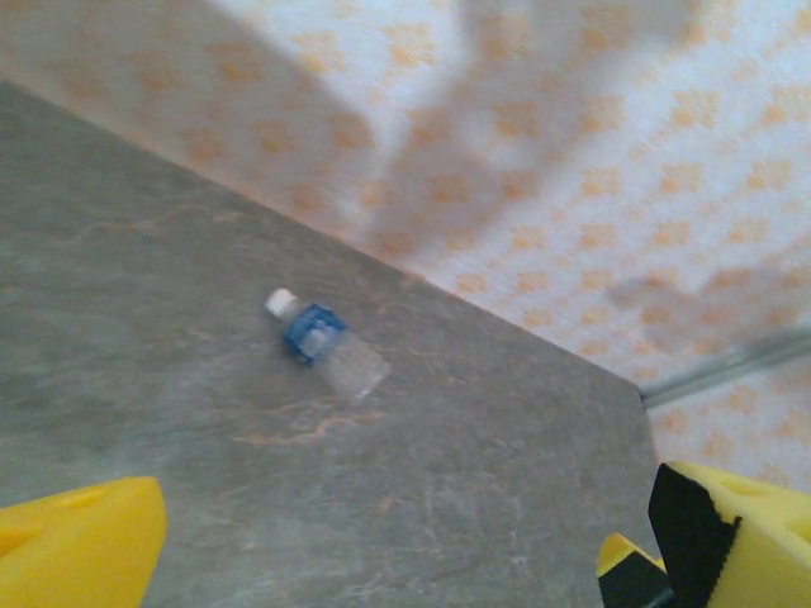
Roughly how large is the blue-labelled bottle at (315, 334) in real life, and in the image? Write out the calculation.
True size ≈ 16.1 cm
Edge pixels: (272, 293), (372, 388)
Size in the image = √((372 - 272)² + (388 - 293)²) = 138 px
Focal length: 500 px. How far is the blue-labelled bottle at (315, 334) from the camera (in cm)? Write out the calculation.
Distance from the camera = focal length × true size / size in the image = 500 × 16.1 / 138 = 58.3 cm
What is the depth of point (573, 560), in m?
0.678
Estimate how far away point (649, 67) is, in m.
0.497
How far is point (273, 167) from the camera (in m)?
0.637
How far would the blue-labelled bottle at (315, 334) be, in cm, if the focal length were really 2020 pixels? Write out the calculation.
Distance from the camera = focal length × true size / size in the image = 2020 × 16.1 / 138 = 235.7 cm
